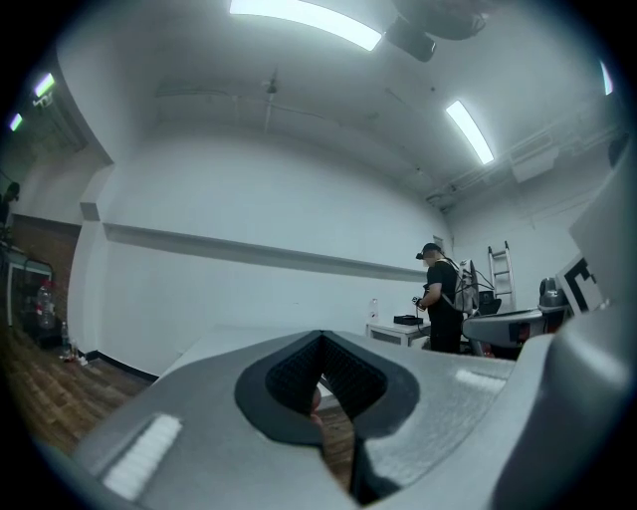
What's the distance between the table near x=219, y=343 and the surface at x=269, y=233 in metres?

0.95 m

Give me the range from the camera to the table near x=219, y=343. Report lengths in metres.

0.67 m

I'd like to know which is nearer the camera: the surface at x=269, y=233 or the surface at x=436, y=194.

the surface at x=269, y=233

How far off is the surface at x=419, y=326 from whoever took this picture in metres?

1.25 m

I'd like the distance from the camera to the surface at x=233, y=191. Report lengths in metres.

1.27 m

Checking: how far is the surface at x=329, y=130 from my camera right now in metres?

1.62 m

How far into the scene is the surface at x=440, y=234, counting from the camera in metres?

2.53 m

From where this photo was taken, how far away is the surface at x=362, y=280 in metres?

1.73 m

